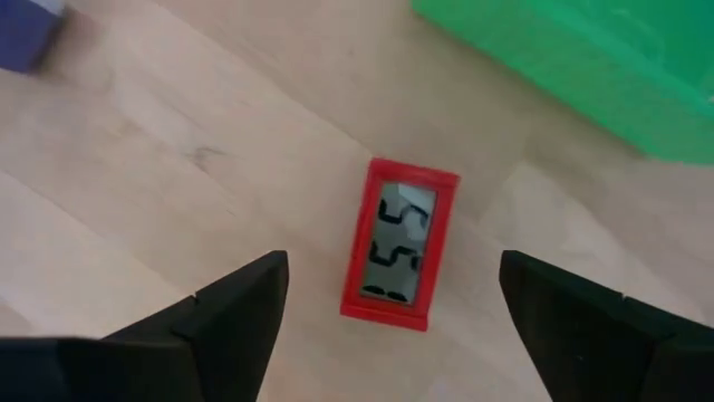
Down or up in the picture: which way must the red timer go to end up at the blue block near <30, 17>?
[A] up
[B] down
A
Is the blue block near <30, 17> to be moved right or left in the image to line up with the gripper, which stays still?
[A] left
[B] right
B
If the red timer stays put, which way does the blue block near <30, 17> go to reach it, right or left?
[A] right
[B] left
A
